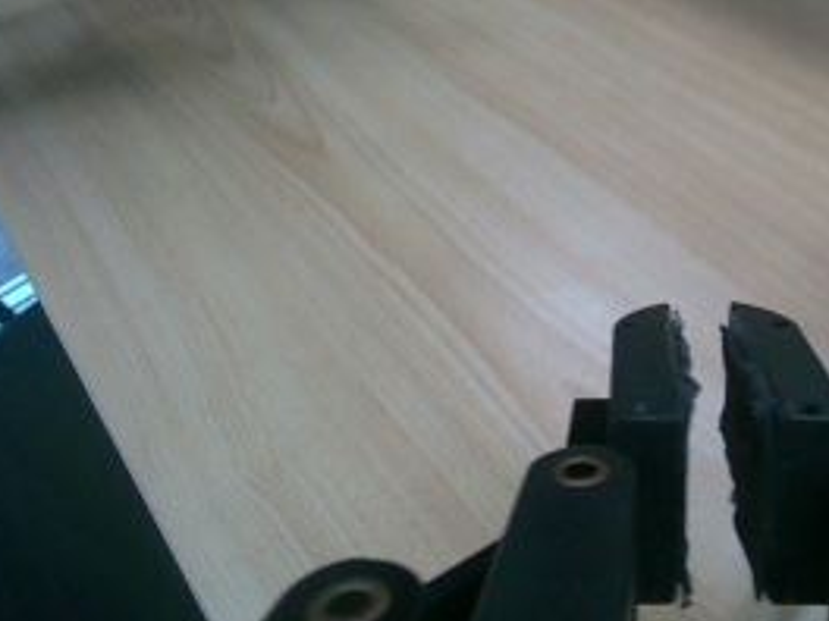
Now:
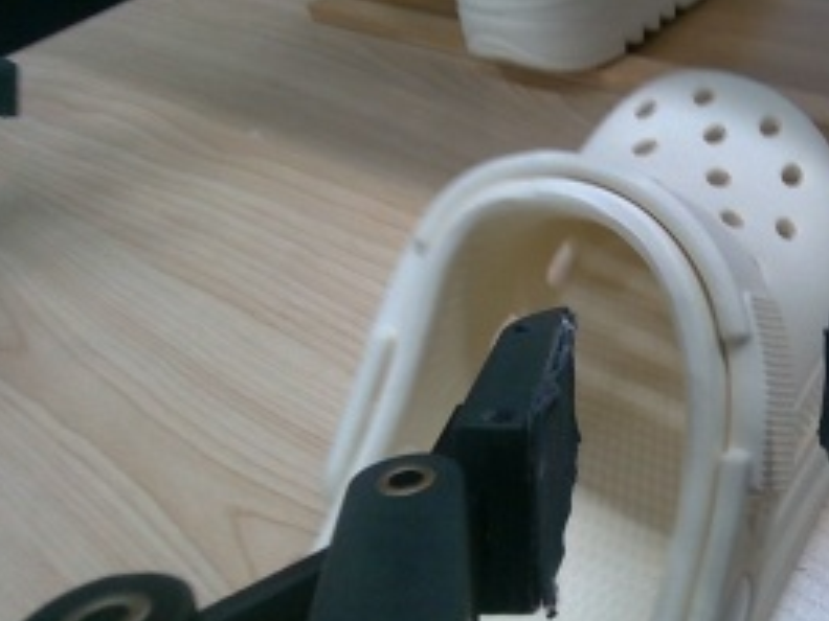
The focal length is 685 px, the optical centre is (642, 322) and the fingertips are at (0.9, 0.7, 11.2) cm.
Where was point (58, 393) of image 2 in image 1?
[362, 207]
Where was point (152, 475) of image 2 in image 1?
[474, 323]
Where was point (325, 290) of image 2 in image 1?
[651, 145]
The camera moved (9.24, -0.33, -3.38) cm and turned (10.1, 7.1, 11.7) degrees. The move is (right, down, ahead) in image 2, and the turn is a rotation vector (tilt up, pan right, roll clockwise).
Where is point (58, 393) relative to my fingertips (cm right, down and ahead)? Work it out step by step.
Same point in image 1: (362, 207)
Lens distortion: small
Without the rotation = (362, 207) rotated by (-10.1, -7.1, -11.7) degrees = (253, 396)
Parallax in x = 253 − 58 = 195 px
Pixels from centre = 253 − 642 = -389 px
Depth = (focal length × move right − pixels from centre × move ahead) / parallax = (685 × 9.24 − (-389) × (-3.38)) / 195 = (6329.4 − 1314.82) / 195 = 5014.58 / 195 = 25.7 cm
Right of the camera ≈ -22.2 cm
Down from the camera ≈ 2.7 cm
Offset = (right, down, depth) − fingertips = (-22.2, 2.7, 25.7) − (0.9, 0.7, 11.2) = (-23.1, 2.0, 14.5) cm
Would closing now pinch that exact spot? no
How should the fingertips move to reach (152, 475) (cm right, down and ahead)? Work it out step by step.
Same point in image 1: (474, 323)
Lens distortion: small
Without the rotation = (474, 323) rotated by (-10.1, -7.1, -11.7) degrees = (393, 492)
Parallax in x = 393 − 152 = 241 px
Pixels from centre = 393 − 642 = -249 px
Depth = (focal length × move right − pixels from centre × move ahead) / parallax = (685 × 9.24 − (-249) × (-3.38)) / 241 = (6329.4 − 841.62) / 241 = 5487.78 / 241 = 22.8 cm
Right of the camera ≈ -16.5 cm
Down from the camera ≈ 5.2 cm
Offset = (right, down, depth) − fingertips = (-16.5, 5.2, 22.8) − (0.9, 0.7, 11.2) = (-17.4, 4.5, 11.6) cm
Would closing now pinch that exact spot? no
